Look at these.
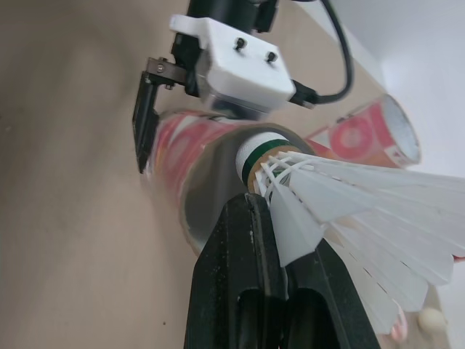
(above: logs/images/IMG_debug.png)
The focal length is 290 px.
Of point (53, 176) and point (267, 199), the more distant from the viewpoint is point (53, 176).
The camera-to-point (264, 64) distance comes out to 146 mm.
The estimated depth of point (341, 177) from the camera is 80 mm.
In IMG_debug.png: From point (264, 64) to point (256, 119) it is 29 mm.
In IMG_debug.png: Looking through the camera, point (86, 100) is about 229 mm away.
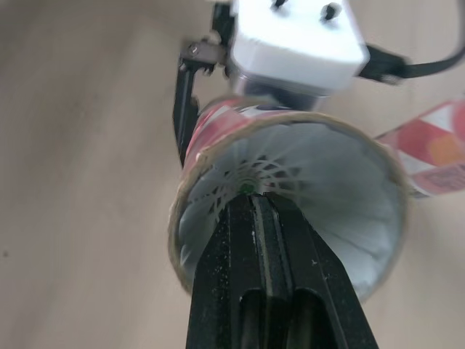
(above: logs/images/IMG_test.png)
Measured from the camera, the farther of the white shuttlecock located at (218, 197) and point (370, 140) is the white shuttlecock located at (218, 197).
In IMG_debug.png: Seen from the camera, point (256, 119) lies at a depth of 156 mm.
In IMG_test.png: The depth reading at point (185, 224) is 85 mm.
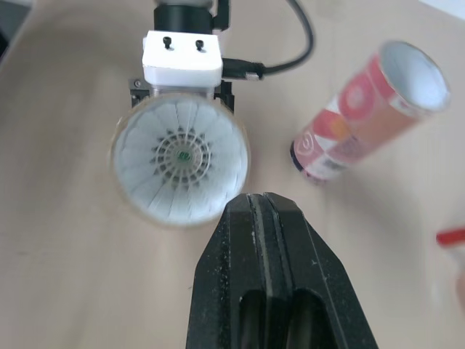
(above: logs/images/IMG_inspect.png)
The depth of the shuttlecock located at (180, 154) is 172 mm.
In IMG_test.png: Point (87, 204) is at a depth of 190 mm.
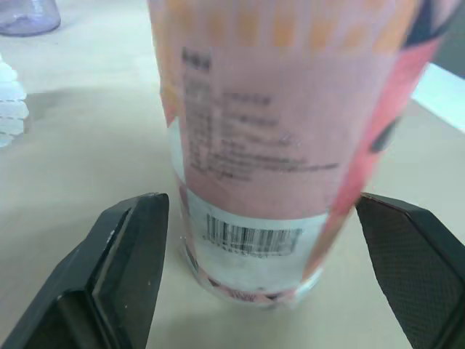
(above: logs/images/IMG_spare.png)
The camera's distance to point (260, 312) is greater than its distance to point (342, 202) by 30 mm.
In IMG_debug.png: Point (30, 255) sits 174 mm from the camera.
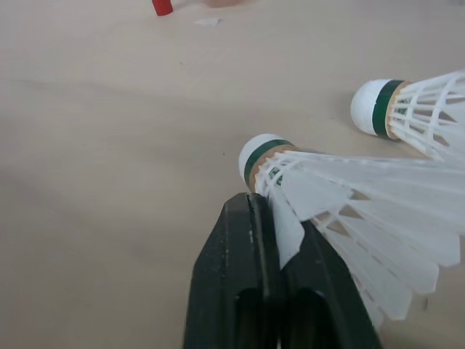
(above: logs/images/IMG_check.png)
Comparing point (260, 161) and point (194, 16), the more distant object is point (194, 16).
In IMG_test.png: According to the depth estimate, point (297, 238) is 67 mm from the camera.
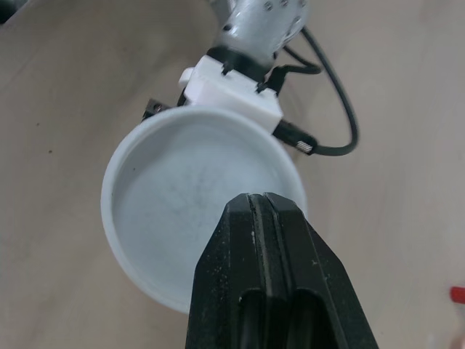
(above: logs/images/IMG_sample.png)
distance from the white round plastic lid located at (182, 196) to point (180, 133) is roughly 23 mm
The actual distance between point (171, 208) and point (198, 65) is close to 82 mm.
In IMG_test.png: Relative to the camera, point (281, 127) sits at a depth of 86 mm.
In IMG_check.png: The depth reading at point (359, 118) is 152 mm.
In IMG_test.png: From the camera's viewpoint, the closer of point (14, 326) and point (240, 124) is point (240, 124).
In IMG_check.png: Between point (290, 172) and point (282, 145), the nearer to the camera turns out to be point (290, 172).
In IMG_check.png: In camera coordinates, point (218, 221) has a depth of 77 mm.
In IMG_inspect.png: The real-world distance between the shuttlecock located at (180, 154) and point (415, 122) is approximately 186 mm.
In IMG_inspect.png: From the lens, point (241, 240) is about 66 mm away.
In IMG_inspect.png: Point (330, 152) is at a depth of 291 mm.
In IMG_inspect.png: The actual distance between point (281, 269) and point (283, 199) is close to 25 mm.
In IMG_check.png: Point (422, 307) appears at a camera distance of 92 mm.
